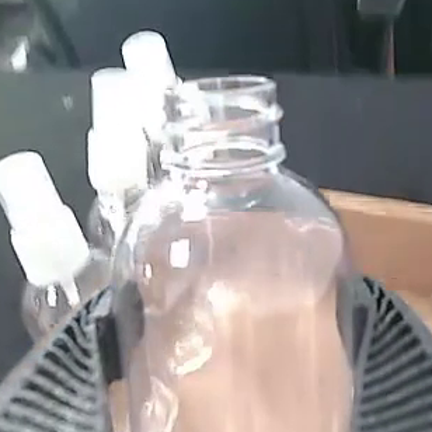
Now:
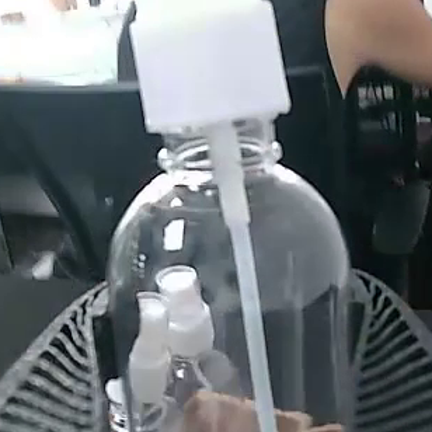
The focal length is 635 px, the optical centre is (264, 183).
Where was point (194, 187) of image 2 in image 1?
moved
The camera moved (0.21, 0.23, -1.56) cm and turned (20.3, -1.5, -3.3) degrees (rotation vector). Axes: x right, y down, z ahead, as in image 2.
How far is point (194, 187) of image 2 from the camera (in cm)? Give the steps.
Same point in image 1: it moved, so can't triangulate
Depth ≈ 11.3 cm
